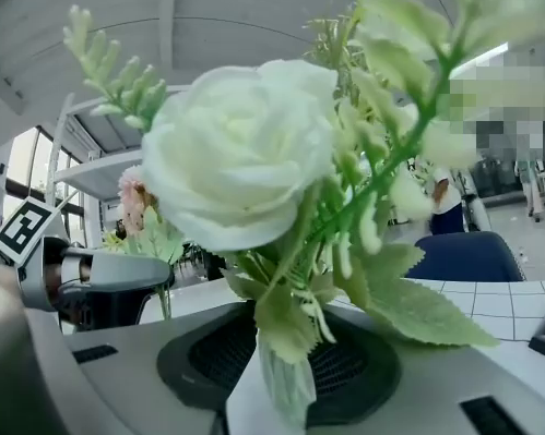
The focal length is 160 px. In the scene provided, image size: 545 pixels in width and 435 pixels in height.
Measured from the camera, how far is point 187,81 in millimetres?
1441

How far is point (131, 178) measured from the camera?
0.585ft

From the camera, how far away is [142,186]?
0.18 m

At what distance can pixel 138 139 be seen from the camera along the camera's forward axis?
1041mm

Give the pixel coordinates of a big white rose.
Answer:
[240, 155]
